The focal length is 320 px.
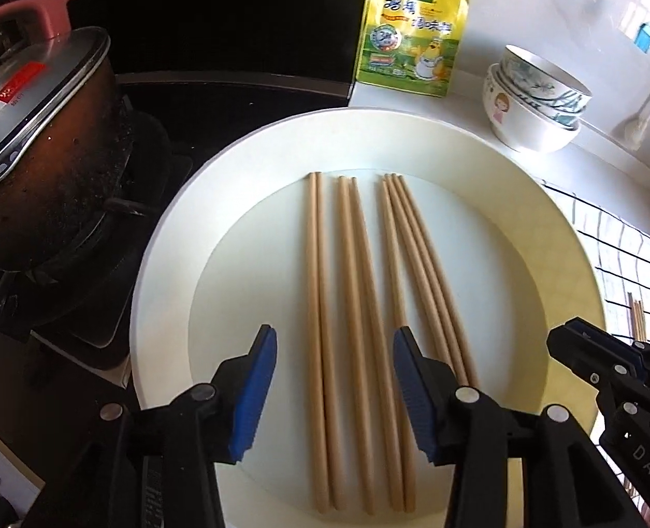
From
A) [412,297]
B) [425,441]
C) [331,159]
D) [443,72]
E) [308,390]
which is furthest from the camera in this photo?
[443,72]

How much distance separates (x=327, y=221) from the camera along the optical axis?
23.1 cm

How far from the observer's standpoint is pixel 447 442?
0.208 ft

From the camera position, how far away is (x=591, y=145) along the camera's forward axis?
367 millimetres

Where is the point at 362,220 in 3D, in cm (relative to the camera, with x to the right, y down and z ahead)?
(2.8, -3.2, 23.1)

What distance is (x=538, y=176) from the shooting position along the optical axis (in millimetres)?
323

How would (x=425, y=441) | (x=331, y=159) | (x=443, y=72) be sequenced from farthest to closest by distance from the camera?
(x=443, y=72), (x=331, y=159), (x=425, y=441)

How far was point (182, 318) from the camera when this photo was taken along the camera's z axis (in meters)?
0.182

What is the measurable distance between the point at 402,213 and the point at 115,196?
21.8cm

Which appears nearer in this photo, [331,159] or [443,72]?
[331,159]

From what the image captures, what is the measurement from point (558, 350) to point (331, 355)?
0.429 feet

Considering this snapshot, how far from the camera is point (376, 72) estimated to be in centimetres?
35.5

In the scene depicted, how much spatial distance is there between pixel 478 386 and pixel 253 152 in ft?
0.710

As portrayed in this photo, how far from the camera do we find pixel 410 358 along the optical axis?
9.9cm

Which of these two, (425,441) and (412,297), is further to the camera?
(412,297)

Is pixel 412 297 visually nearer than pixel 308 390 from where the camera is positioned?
No

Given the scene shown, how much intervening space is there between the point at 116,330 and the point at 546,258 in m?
0.340

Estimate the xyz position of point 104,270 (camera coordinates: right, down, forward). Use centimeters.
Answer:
(-16.9, 0.6, 20.0)

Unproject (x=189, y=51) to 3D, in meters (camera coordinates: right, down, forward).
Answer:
(-0.182, -0.277, 0.320)

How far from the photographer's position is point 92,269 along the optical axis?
0.196m

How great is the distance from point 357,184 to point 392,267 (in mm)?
76

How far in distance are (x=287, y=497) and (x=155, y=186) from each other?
231 mm

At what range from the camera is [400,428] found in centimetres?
17.0
